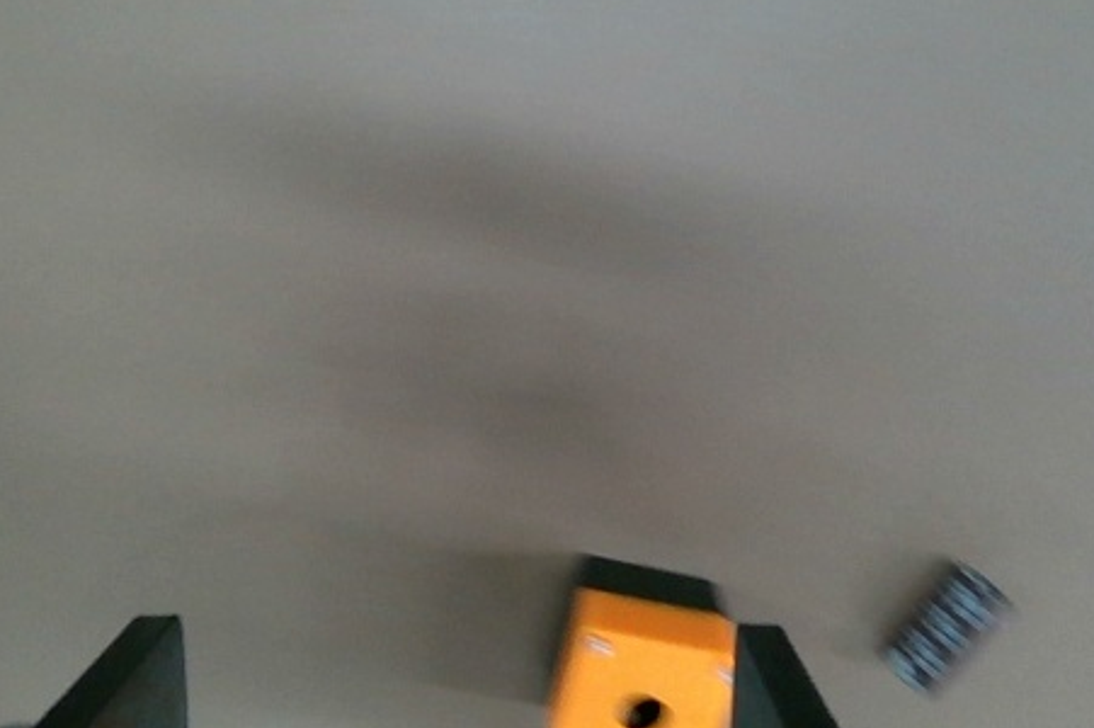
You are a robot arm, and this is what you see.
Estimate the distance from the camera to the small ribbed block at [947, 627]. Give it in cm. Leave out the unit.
45.6
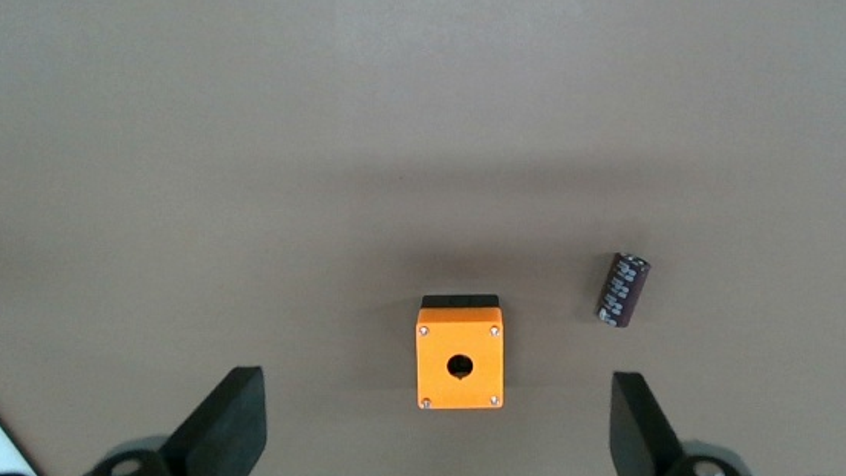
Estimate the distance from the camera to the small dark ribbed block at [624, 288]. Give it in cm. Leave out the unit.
51.9
